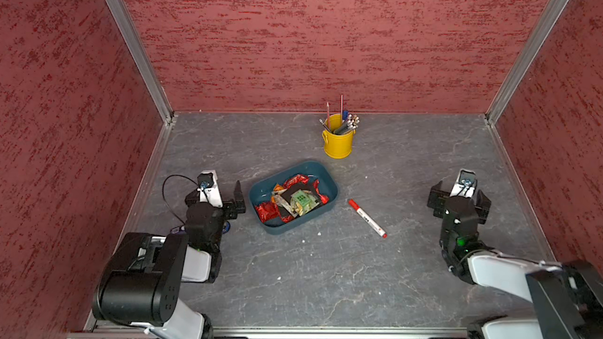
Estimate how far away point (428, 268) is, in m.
0.887
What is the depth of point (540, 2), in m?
0.947
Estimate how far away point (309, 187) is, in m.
0.989
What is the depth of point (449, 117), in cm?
123.4
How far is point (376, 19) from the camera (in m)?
0.980
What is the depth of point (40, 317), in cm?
69.4
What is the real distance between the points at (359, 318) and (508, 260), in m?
0.385
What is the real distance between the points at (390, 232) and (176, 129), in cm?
81.1
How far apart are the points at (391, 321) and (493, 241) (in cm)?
37.5
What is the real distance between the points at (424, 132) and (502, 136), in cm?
29.6
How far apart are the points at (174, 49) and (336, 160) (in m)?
0.619
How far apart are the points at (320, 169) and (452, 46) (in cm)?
56.1
